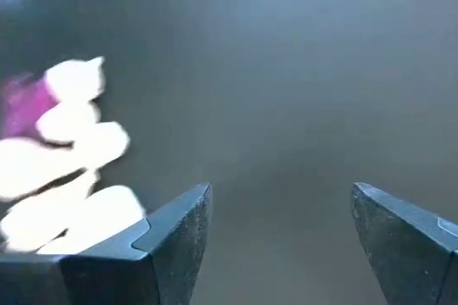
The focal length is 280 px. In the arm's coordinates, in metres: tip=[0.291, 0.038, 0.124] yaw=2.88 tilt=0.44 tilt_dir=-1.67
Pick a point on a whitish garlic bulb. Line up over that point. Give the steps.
Whitish garlic bulb: at (74, 79)
Going straight down, the gripper lands at: (287, 185)
Gap right in the picture ≈ -0.183 m
Gap up in the picture ≈ 0.093 m
Picture right, in the arm's axes = (cos(yaw), sin(yaw)) = (cos(2.88), sin(2.88)) = (-0.966, 0.259)
Picture up, in the arm's axes = (-sin(yaw), cos(yaw)) = (-0.259, -0.966)
Move = gap right × picture right + gap up × picture up = -0.183 × (-0.966, 0.259) + 0.093 × (-0.259, -0.966) = (0.153, -0.137) m
New position = tip + move = (0.291, 0.038) + (0.153, -0.137) = (0.444, -0.099) m
Distance to move = √(0.153² + (-0.137)²) = 0.205 m
Lined up already (within 0.02 m)? 0.205 ≥ 0.02, so no
